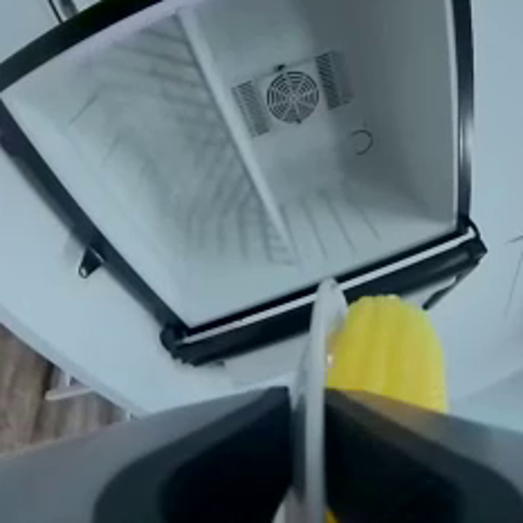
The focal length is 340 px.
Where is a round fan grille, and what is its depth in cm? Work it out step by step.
Position in the image: (292, 95)
Opposite edges: (273, 114), (311, 76)
Size in the image = sqrt((311 - 273)**2 + (114 - 76)**2) = 54 px
Real size ~ 8.3 cm
Depth = focal length * real size / size in the image = 340 * 8.3 / 54 = 52.3 cm
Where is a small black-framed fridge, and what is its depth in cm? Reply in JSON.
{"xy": [203, 167], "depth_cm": 54.5}
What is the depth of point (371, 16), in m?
0.41
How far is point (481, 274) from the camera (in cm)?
187.4
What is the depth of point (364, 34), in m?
0.46
